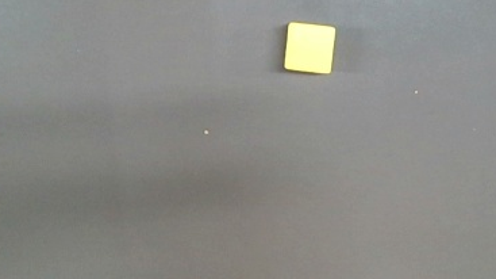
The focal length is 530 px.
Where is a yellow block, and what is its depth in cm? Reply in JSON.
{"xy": [311, 46], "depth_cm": 55.5}
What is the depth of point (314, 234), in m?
0.624
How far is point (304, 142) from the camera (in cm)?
60.8
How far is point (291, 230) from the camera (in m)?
0.623
